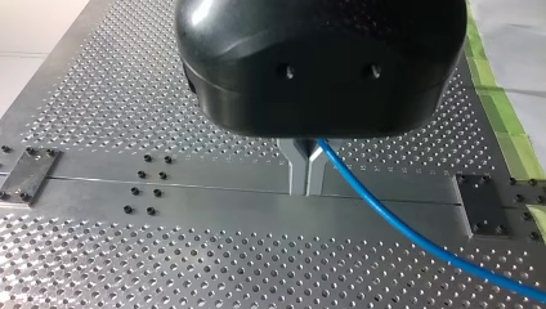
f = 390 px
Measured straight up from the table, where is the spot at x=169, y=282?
roughly 0.0 cm
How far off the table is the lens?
roughly 43.6 cm
